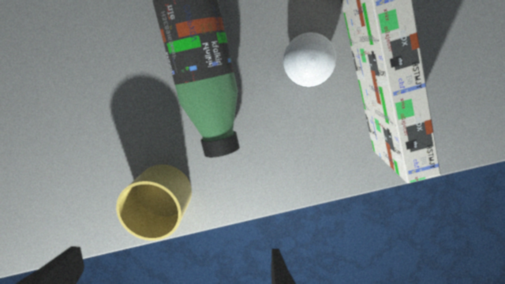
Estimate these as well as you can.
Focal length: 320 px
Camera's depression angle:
74°
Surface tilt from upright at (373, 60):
0°
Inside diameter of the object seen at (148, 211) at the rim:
4.9 centimeters
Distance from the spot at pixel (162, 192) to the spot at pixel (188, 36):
14.7 centimeters
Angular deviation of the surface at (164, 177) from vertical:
1°
